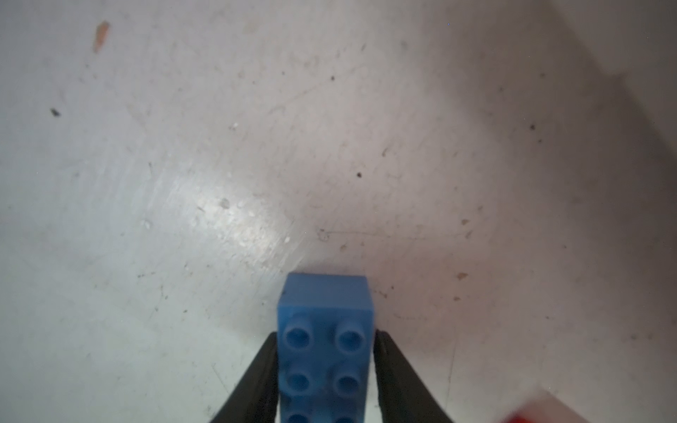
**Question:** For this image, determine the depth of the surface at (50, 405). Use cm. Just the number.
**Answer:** 11.7

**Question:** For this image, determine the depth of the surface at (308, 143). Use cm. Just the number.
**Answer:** 8.2

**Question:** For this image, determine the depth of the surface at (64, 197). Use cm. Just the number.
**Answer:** 9.0

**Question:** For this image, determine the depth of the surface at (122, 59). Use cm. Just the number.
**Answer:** 7.8

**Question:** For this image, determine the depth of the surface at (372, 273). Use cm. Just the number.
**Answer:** 9.3

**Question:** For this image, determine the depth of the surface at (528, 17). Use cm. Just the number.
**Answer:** 7.0

